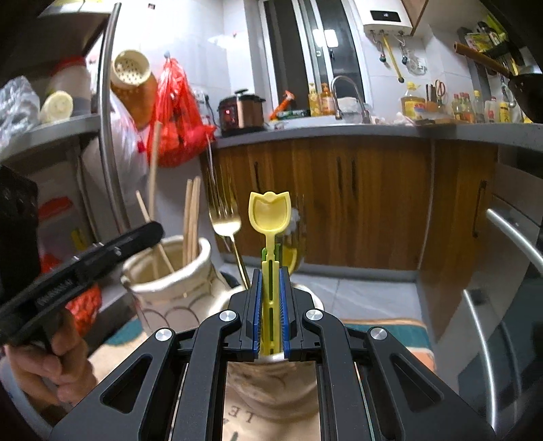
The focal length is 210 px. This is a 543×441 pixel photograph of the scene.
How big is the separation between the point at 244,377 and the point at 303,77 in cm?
176.4

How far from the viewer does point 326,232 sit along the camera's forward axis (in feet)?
3.303

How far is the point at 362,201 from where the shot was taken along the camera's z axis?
879 millimetres

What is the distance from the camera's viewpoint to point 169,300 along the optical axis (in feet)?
0.410

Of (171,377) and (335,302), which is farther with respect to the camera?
(335,302)

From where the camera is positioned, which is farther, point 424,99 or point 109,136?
point 424,99

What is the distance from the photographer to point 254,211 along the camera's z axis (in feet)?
0.444

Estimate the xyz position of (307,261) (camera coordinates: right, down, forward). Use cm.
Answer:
(19.4, 19.9, 112.1)

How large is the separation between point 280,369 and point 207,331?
67 millimetres

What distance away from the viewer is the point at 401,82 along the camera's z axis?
0.941 m

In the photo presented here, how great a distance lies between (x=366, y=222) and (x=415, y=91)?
95.2cm

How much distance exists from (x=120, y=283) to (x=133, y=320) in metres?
0.257

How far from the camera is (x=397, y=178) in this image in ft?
2.537

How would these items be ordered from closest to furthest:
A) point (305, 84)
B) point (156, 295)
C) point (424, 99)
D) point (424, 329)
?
point (156, 295)
point (424, 329)
point (424, 99)
point (305, 84)

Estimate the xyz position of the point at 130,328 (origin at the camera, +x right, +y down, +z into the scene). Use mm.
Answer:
(-228, 167, 249)

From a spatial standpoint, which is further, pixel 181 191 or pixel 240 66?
pixel 240 66

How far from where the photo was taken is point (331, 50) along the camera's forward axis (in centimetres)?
115.8

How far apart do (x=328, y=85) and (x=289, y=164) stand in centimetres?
89.9

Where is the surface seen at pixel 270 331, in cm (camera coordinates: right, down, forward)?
(-0.1, 6.2, 11.0)

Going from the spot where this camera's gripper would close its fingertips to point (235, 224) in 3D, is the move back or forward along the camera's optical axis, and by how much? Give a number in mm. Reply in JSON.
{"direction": "forward", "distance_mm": 46}

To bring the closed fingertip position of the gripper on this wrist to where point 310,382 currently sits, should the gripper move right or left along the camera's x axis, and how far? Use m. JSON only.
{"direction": "right", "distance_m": 0.027}

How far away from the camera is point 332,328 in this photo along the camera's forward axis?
0.228 feet

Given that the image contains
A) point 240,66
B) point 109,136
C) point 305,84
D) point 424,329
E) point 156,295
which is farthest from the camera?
point 305,84

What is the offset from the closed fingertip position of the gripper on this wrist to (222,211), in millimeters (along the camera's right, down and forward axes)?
(-43, -48, 49)

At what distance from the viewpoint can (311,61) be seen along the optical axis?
1250mm

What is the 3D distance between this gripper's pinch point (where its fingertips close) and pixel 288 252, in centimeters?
3.4

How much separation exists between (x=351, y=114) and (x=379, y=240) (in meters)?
0.844
